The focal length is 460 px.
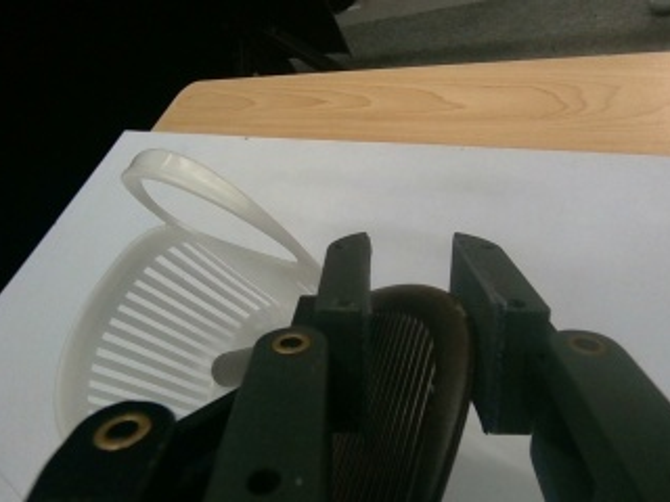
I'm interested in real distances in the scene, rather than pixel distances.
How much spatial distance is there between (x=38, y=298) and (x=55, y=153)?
0.797m

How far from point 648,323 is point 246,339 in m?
0.203

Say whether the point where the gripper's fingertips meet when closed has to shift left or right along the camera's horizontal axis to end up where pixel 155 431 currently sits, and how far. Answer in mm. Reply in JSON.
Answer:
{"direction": "left", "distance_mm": 40}

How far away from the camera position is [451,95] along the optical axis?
1.099 ft

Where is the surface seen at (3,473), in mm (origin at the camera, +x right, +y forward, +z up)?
(-221, 322, -150)

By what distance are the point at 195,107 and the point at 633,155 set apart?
1.439ft

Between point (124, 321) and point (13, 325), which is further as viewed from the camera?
point (13, 325)

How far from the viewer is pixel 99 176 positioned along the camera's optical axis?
0.485 m

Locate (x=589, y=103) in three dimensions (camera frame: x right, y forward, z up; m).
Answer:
(0.159, 0.272, 0.093)

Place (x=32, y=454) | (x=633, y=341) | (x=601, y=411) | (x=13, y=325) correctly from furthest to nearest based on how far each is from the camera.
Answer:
(x=13, y=325)
(x=32, y=454)
(x=633, y=341)
(x=601, y=411)

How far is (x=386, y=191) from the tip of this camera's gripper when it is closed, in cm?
18.2

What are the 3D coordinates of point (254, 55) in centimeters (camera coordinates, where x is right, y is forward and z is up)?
(-24.8, 143.5, 61.0)

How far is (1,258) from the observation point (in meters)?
1.025

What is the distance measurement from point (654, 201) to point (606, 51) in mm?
1102

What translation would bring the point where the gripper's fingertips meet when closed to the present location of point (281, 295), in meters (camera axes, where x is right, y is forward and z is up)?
(-0.045, 0.135, -0.018)

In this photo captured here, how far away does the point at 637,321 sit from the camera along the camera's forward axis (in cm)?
18.2

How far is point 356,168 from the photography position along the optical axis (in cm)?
31.2

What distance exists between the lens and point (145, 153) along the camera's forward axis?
15.1cm

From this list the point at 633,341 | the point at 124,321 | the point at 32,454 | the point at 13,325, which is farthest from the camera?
the point at 13,325

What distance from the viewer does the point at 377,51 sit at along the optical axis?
148.5 cm

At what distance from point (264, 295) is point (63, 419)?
0.108m

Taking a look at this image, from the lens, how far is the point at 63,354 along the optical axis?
0.198 meters

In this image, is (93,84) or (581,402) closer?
(581,402)

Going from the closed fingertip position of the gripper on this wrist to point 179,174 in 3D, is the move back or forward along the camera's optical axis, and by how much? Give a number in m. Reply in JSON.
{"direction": "forward", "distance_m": 0.026}

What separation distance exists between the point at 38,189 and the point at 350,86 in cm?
94.0

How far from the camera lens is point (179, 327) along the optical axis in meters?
0.243

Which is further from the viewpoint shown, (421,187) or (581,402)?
(421,187)
